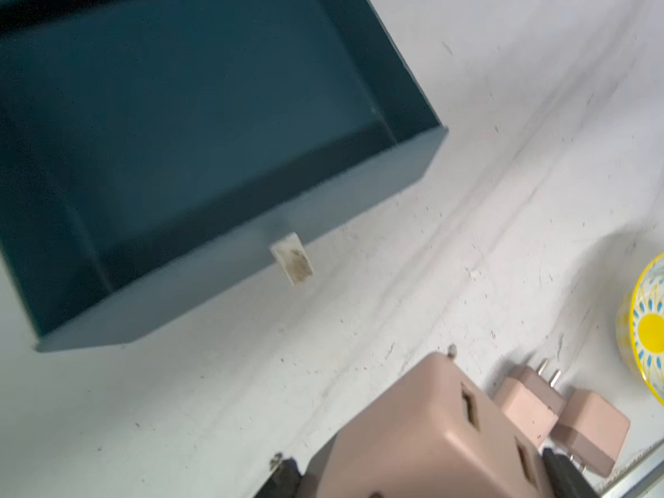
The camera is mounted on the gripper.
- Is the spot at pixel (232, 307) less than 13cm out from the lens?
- No
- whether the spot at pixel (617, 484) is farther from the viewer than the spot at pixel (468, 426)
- Yes
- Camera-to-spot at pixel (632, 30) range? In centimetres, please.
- About 33.3cm
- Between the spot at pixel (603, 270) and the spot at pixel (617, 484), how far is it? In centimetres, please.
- About 16.0cm
